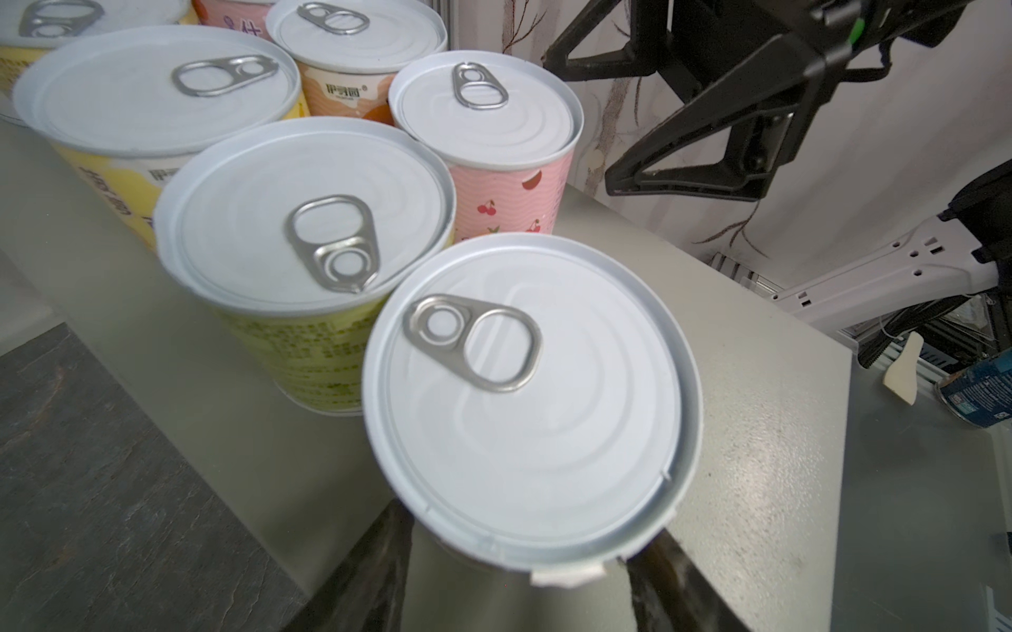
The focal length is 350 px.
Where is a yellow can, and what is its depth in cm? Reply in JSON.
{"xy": [307, 211], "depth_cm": 9.5}
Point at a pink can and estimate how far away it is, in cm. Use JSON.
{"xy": [497, 115], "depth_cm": 13.5}
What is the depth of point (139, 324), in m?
0.134
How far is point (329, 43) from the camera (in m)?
0.144
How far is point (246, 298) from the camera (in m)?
0.078
